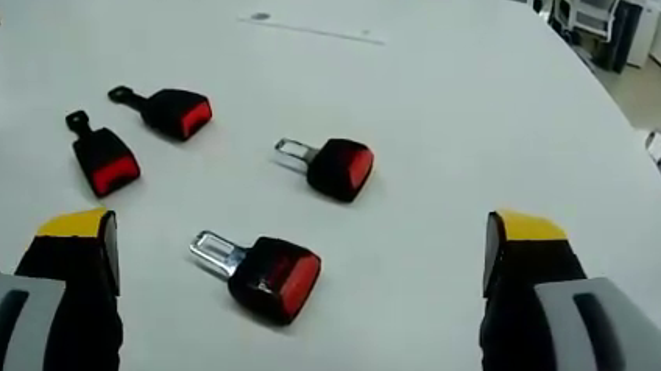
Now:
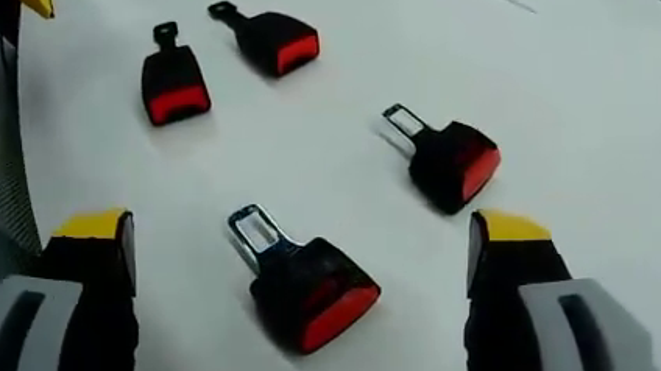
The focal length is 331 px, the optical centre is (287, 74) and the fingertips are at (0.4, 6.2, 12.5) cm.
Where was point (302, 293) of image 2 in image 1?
[268, 274]
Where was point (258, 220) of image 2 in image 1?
[212, 240]
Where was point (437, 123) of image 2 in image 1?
[317, 144]
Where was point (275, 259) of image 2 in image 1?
[236, 260]
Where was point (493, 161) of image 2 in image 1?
[368, 157]
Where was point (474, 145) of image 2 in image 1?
[349, 150]
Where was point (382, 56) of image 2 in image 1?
[262, 108]
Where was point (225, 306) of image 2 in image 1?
[207, 307]
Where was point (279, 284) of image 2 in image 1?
[249, 273]
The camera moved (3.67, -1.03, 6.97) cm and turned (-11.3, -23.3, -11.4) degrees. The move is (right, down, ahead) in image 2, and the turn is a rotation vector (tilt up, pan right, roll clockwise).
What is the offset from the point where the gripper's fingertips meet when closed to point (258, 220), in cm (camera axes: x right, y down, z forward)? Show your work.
In image 1: (212, 240)
Lens distortion: too large to triangulate
Depth by eye ~ 18.6 cm
Right of the camera ~ -1.8 cm
Down from the camera ~ 8.9 cm
From the fingertips = (right, down, depth) - fingertips = (-1.8, 8.9, 18.6) - (0.4, 6.2, 12.5) = (-2.2, 2.7, 6.1) cm
Is that point where the fingertips would close? no
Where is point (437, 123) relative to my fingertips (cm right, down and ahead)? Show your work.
In image 1: (317, 144)
Lens distortion: too large to triangulate
Depth by eye ~ 24.1 cm
Right of the camera ~ 11.9 cm
Down from the camera ~ 3.9 cm
From the fingertips = (right, down, depth) - fingertips = (11.9, 3.9, 24.1) - (0.4, 6.2, 12.5) = (11.5, -2.3, 11.6) cm
Is that point where the fingertips would close? no
